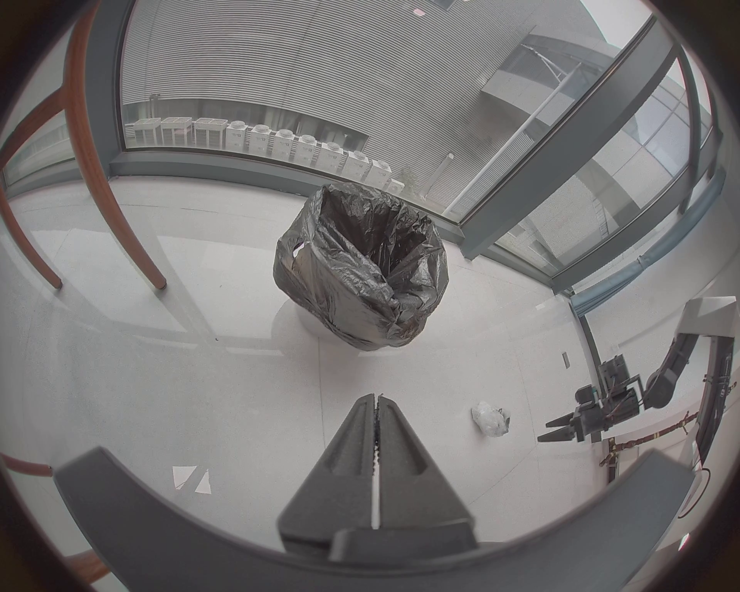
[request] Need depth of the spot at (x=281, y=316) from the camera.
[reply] 15.3 in
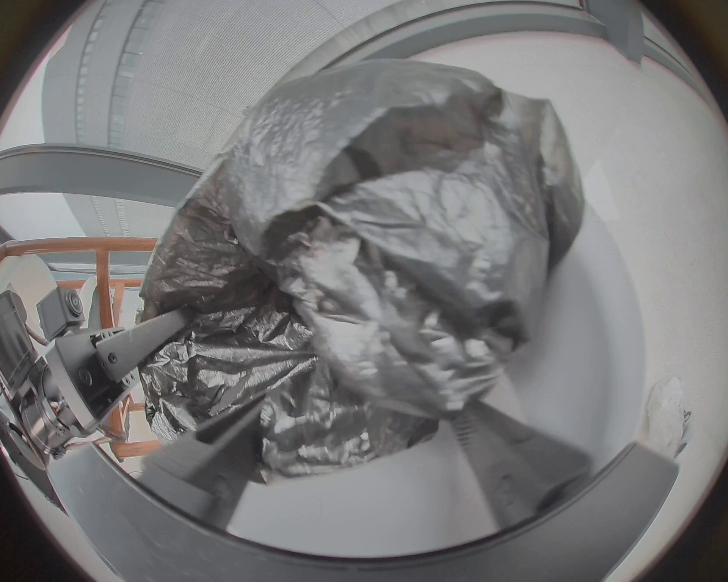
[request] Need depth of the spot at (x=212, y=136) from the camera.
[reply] 19.2 in
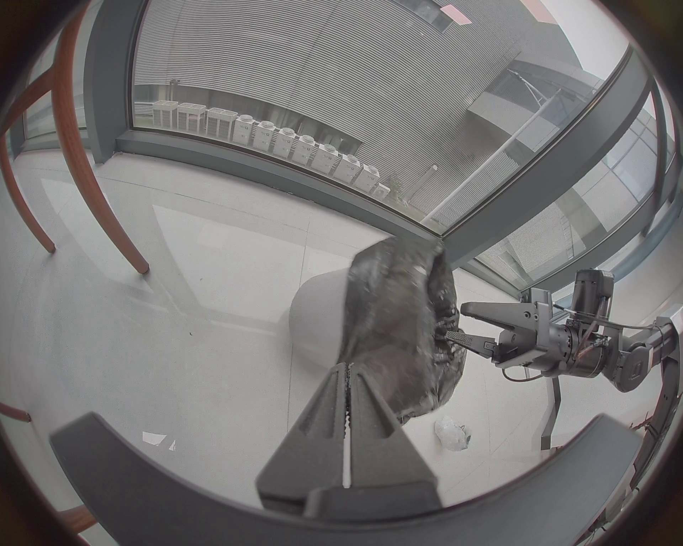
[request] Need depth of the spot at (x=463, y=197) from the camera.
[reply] 25.7 in
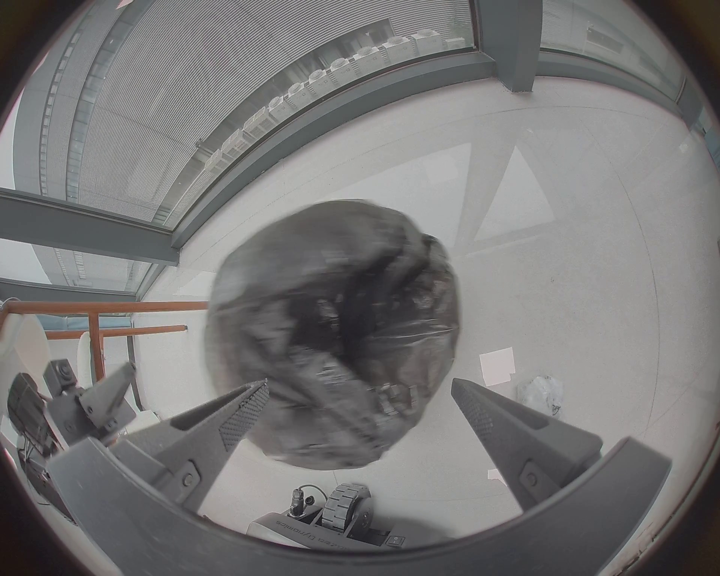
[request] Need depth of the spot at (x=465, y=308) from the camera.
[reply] 11.6 in
